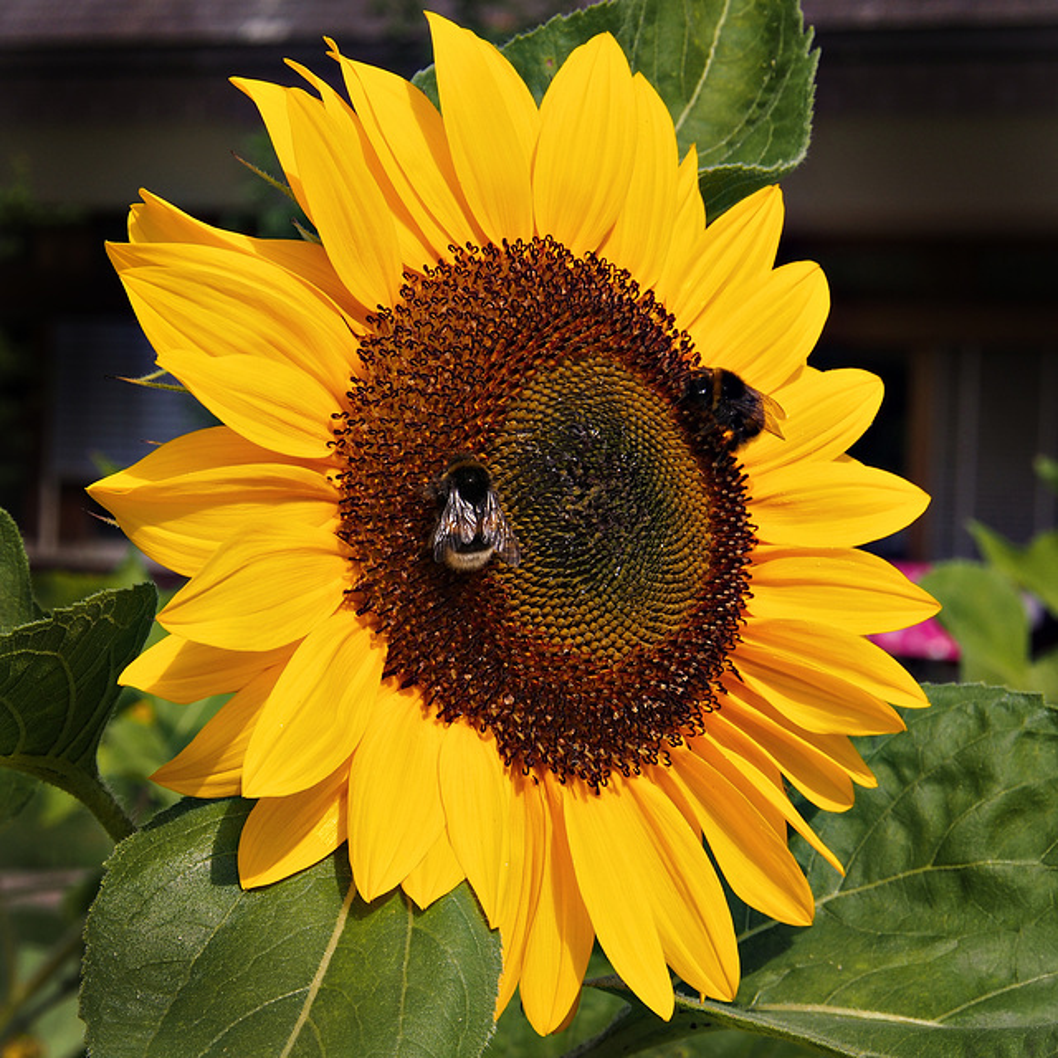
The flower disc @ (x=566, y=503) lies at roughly 28.2 centimeters from the camera.
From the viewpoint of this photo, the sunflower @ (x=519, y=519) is 28.1 centimeters away.
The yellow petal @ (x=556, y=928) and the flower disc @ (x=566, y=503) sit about 6.3 centimeters from each other.
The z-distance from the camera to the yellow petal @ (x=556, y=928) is 26.9 centimeters.
